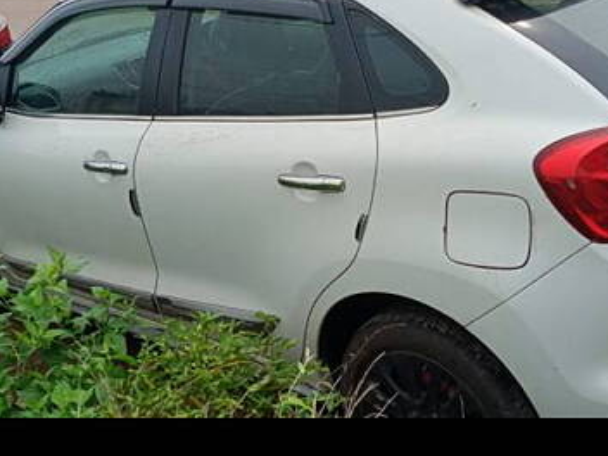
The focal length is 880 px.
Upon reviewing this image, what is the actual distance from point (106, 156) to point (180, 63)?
18.9 inches

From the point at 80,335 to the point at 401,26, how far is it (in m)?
1.76

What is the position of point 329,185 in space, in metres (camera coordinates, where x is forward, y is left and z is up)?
(2.67, -0.08, 0.13)

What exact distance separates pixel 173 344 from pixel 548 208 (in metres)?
1.34

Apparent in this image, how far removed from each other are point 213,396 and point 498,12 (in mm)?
1375

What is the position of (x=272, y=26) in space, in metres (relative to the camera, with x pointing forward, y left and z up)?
(2.96, 0.11, 0.69)

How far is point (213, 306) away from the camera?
3.15 meters

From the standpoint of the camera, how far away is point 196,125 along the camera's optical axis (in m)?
3.10

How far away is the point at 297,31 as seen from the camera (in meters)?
2.88

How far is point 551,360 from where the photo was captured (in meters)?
2.32

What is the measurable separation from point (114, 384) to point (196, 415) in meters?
0.35

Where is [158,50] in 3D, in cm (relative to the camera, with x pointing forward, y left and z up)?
(328, 55, 67)

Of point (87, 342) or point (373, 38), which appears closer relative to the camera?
point (373, 38)

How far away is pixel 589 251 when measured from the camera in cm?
223

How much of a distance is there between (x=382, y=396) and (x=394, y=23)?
45.0 inches

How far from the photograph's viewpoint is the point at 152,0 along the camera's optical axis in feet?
10.9

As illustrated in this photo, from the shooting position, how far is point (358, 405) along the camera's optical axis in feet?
9.09

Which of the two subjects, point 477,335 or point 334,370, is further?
point 334,370

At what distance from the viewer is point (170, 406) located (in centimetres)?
247

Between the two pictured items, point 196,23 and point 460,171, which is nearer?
point 460,171

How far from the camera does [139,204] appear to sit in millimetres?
3283
